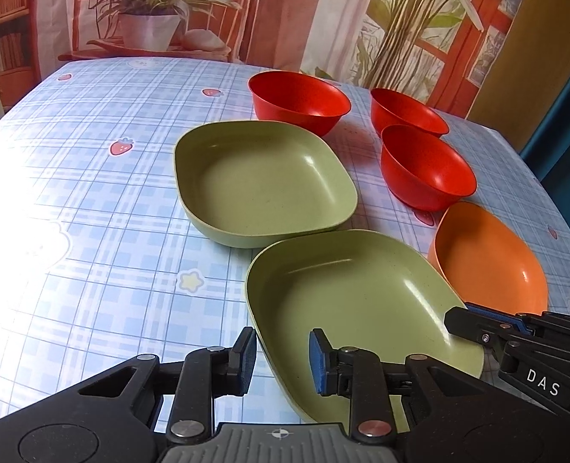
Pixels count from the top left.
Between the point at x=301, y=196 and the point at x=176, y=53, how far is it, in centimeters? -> 51.6 cm
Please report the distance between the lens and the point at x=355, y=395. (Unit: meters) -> 0.072 m
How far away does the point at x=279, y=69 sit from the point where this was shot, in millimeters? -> 620 mm
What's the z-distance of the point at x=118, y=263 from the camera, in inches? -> 8.3 in
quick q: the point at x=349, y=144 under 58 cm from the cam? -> Yep
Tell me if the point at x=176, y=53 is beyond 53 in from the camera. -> Nope
